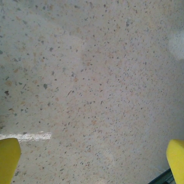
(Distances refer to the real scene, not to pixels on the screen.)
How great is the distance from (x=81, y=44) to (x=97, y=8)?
0.118 ft

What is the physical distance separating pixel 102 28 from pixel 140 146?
0.763 ft

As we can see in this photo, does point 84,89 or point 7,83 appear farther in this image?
point 84,89

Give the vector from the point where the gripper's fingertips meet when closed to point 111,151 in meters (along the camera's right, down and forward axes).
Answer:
(0.027, 0.051, 0.120)

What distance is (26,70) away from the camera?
0.341 feet

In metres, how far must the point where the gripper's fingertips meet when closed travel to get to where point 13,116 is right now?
0.061

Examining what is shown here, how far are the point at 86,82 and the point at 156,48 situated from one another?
0.142 meters

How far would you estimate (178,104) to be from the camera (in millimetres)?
392

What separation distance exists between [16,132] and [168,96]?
30.2 centimetres

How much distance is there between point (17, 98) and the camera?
0.105m

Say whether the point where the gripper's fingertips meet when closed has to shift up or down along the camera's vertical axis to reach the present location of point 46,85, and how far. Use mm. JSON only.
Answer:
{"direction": "up", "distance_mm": 39}

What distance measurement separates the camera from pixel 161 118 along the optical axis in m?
0.326

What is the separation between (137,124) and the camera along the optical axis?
0.251m

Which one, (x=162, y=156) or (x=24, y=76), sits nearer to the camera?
(x=24, y=76)

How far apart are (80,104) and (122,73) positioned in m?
0.069

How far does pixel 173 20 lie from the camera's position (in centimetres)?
24.3

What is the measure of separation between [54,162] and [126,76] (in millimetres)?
129

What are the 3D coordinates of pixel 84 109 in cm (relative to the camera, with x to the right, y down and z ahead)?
(-0.8, 1.8, 15.3)

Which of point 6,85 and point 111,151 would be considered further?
point 111,151

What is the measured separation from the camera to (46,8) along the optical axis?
0.103 meters

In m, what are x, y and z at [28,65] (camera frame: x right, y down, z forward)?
(-0.045, -0.018, 0.104)

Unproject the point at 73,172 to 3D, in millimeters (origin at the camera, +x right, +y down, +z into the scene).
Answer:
(-21, 91, 168)

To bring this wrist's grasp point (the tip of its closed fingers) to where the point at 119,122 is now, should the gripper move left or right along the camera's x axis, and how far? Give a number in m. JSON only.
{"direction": "right", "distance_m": 0.037}

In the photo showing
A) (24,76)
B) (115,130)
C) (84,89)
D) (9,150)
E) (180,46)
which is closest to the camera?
(9,150)

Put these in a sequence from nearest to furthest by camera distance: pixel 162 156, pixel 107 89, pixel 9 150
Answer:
pixel 9 150 → pixel 107 89 → pixel 162 156

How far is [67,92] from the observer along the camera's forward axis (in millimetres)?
134

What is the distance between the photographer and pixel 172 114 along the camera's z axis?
0.377 metres
